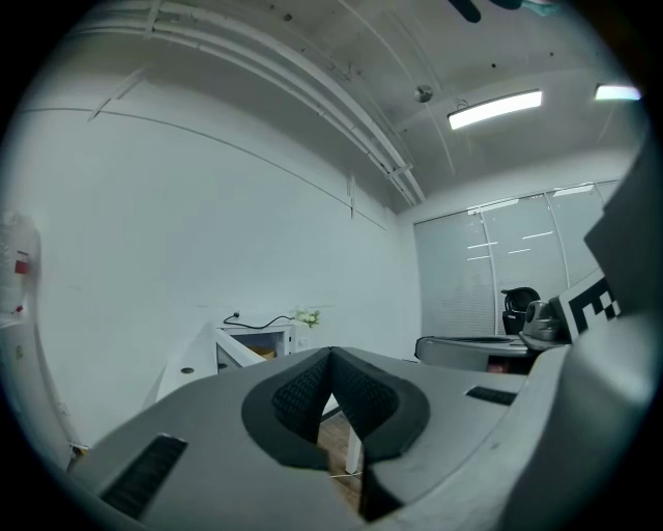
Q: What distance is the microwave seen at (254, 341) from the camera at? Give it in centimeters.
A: approximately 87 cm
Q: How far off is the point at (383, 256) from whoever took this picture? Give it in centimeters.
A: approximately 225 cm
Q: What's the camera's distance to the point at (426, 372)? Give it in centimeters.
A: approximately 6 cm
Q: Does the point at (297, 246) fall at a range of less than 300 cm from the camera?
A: yes
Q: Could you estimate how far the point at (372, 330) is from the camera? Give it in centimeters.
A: approximately 182 cm
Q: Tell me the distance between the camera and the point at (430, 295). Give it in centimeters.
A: approximately 230 cm
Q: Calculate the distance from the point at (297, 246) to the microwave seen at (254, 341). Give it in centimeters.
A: approximately 77 cm
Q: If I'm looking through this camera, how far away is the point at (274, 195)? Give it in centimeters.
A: approximately 116 cm
